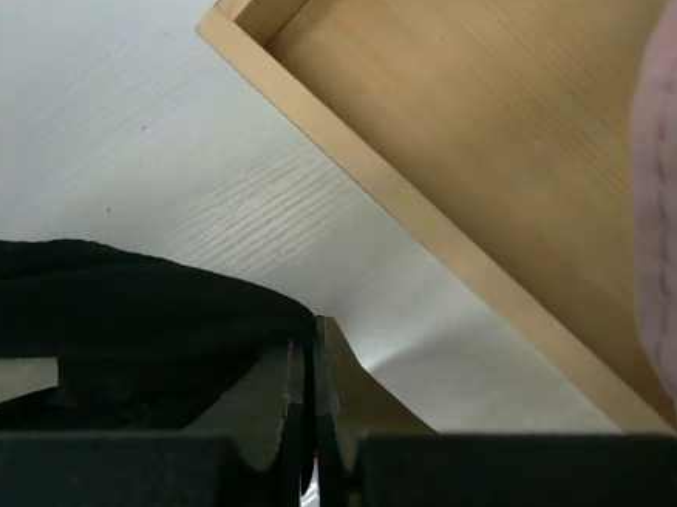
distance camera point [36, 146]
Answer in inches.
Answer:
14.4 inches
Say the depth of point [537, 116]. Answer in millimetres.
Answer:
310 millimetres
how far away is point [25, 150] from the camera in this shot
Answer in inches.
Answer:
14.5 inches
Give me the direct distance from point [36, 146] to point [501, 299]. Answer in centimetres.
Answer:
29.0 centimetres
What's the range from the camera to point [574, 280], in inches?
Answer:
12.0 inches
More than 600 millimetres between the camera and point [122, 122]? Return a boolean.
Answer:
false
